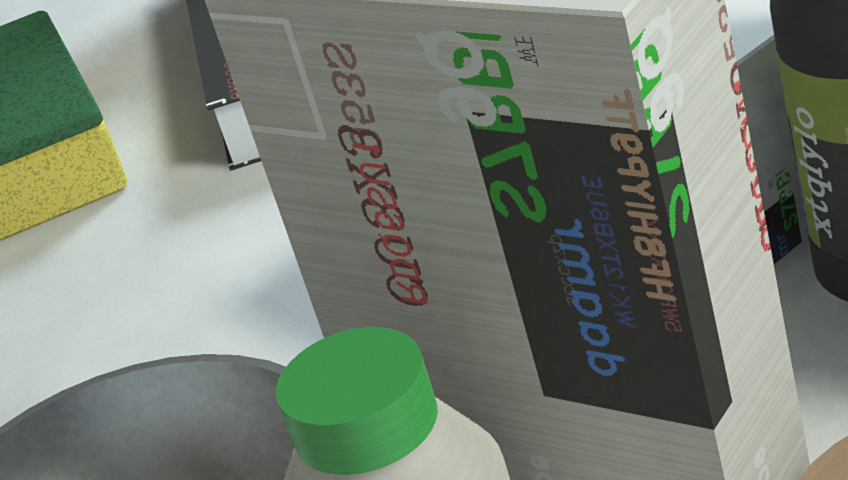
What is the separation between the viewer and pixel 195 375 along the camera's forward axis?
502 millimetres

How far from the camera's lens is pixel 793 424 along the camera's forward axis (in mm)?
429

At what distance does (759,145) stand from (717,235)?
0.461 ft

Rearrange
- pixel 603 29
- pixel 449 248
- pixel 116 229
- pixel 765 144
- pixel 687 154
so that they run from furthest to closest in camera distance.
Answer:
pixel 116 229, pixel 765 144, pixel 449 248, pixel 687 154, pixel 603 29

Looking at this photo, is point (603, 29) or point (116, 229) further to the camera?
point (116, 229)

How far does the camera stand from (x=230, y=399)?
502 mm

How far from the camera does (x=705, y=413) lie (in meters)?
0.393

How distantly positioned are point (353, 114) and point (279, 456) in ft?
0.430

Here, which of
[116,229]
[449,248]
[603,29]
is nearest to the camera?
[603,29]

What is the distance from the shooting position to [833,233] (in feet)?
1.662

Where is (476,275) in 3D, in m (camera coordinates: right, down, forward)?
(0.011, 0.008, 0.406)

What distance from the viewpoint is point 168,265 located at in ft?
2.040

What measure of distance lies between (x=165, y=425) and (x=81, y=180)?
0.575ft

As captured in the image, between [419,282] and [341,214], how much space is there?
2.3 cm

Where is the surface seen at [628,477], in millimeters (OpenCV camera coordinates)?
(45, 52, 419)

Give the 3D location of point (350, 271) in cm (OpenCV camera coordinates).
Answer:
(-1.7, 0.7, 42.8)

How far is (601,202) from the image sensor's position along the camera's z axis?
0.372m

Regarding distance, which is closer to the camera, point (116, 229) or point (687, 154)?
point (687, 154)

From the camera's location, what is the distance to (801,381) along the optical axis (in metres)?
0.496

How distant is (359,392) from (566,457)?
75mm

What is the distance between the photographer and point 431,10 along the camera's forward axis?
1.200 feet

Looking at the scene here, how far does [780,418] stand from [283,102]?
131mm
